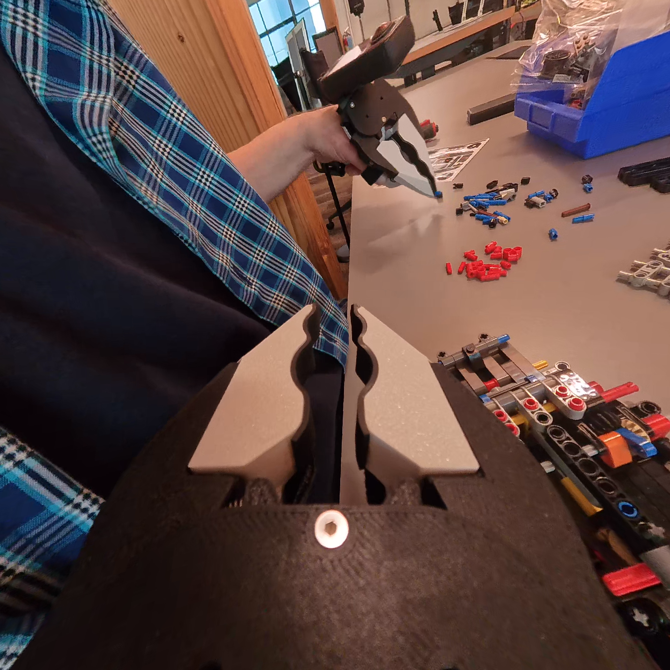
> what is distance of point (209, 438) to the camera
Answer in inches. A rough figure will do. Just the number.
3
> Work out how far point (209, 438) is from point (520, 454). Answer in inches. A rough figure will do. Just the number.
3
> how far away is point (480, 447) from point (205, 76)
Answer in inches. A rough figure will do. Just the number.
27
> What's the spatial distance between point (574, 344) and point (642, 280)? Answer in inches. A rough figure will do. Just the number.
3
> Estimate how far from the lens point (520, 454) is. Answer in inches. A rough figure will do. Just the number.
3
> How do point (642, 280) and point (361, 486) compare, which is closer to the camera?
point (361, 486)
